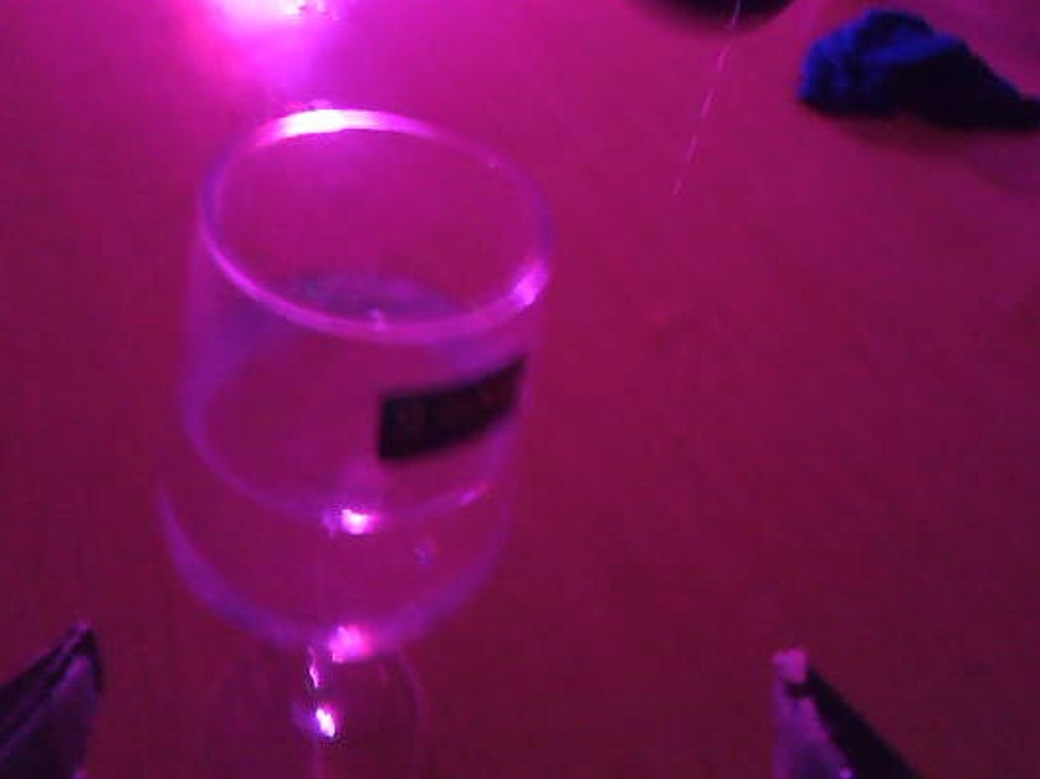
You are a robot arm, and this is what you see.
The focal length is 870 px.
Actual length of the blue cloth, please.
About 16.2 cm.

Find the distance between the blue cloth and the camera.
About 68.4 cm.

